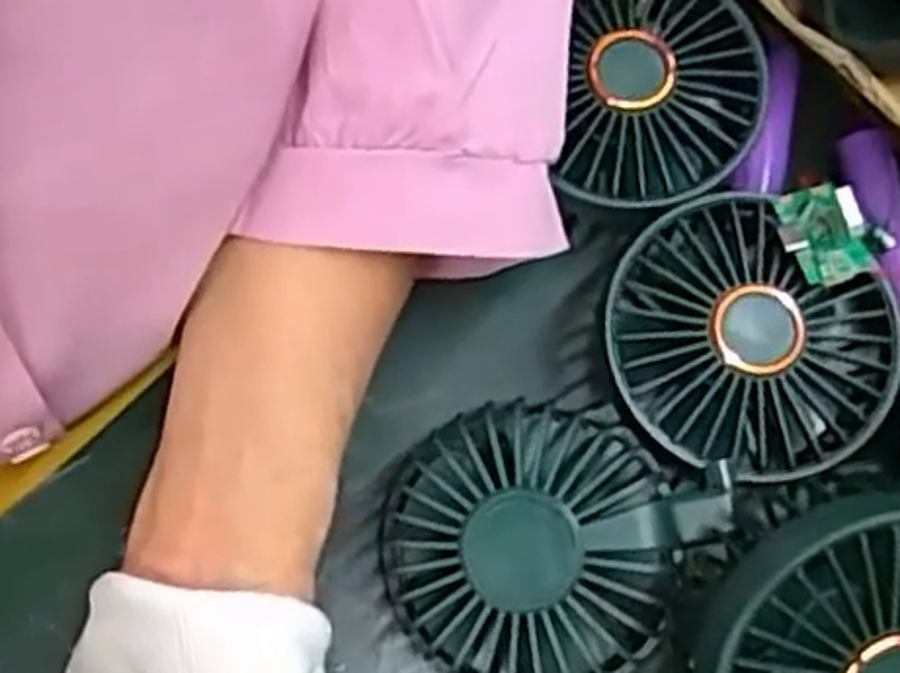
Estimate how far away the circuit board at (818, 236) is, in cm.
34.4
